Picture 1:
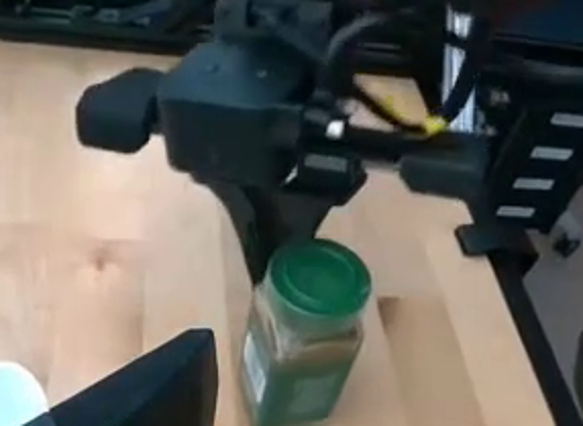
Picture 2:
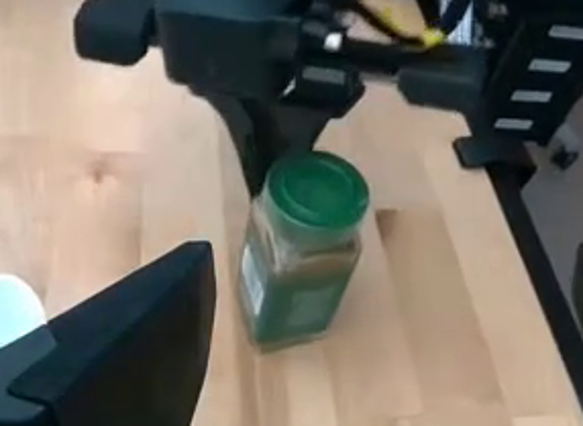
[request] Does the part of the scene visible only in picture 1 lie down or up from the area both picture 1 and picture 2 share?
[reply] Up
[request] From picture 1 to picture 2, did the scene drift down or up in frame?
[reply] Up
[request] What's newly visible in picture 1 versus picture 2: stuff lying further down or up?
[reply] Up
